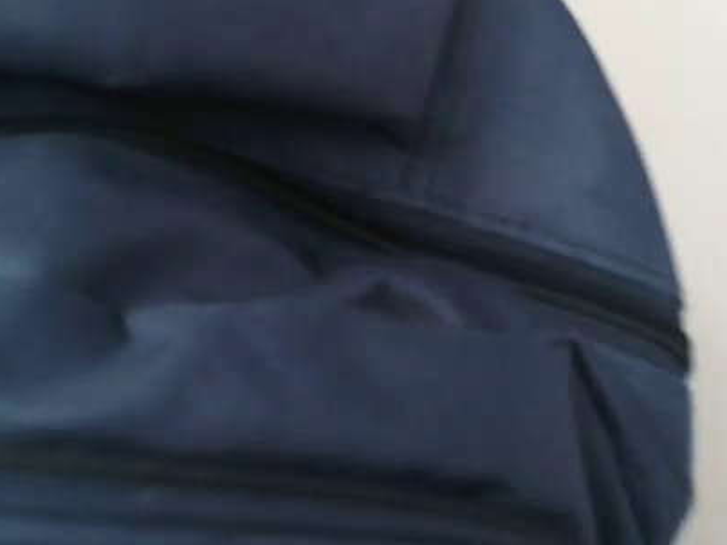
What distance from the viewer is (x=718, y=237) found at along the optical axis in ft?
1.705

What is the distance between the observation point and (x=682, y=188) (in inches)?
20.71

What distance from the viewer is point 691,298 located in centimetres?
53.8

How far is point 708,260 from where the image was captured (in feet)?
1.729
